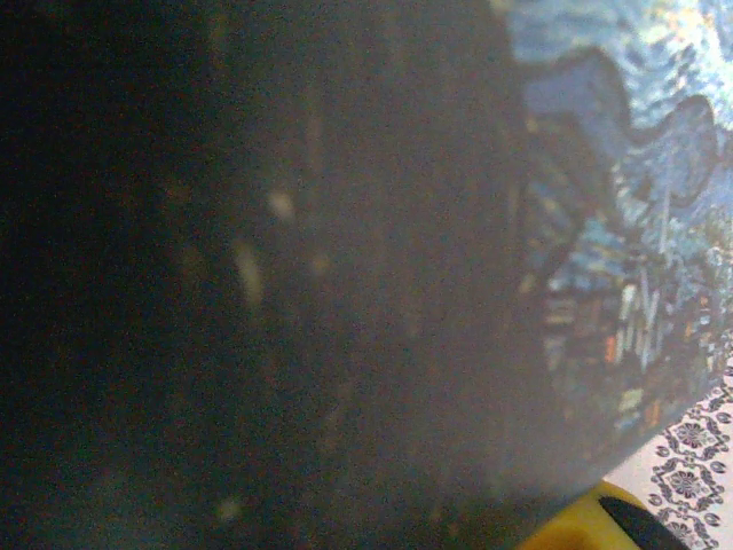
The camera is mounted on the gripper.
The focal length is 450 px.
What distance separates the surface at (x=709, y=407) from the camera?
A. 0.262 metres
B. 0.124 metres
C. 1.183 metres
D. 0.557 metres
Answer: D
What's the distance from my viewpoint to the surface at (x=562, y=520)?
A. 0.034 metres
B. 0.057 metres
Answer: B
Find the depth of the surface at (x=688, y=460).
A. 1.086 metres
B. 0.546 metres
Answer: B
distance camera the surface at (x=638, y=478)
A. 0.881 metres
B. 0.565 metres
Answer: B
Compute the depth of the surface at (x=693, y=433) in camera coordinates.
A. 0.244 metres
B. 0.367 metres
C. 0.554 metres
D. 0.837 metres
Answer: C
